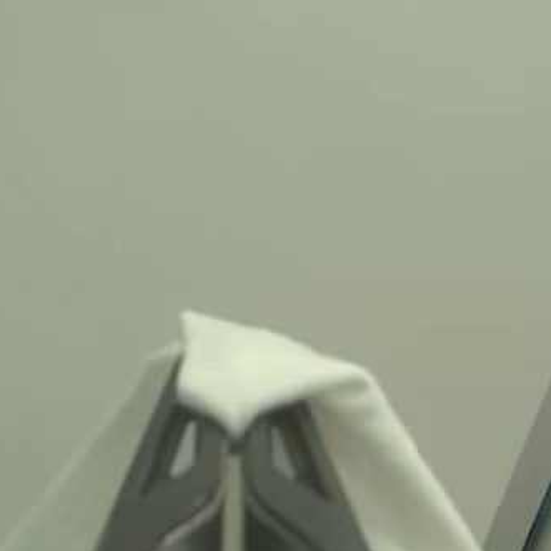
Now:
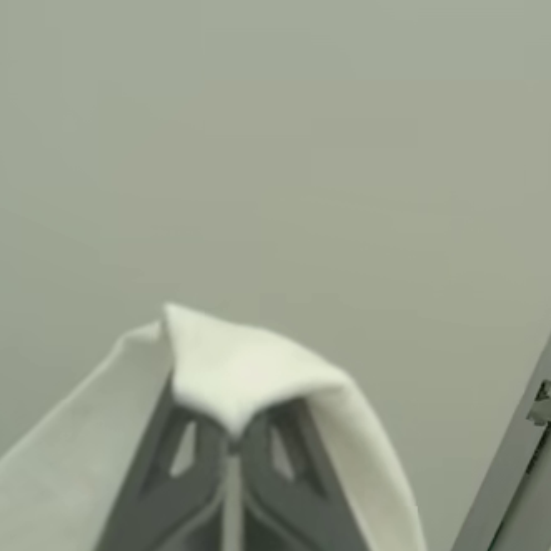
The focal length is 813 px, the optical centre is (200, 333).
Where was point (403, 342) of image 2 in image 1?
out of view
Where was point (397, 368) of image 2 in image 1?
out of view
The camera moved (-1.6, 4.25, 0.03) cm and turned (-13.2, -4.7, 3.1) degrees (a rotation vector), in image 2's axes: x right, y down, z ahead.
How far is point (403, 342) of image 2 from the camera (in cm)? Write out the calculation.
Same point in image 1: out of view, so can't triangulate
Depth ≈ 61.0 cm
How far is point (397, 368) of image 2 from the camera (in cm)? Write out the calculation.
Same point in image 1: out of view, so can't triangulate
Depth ≈ 61.8 cm
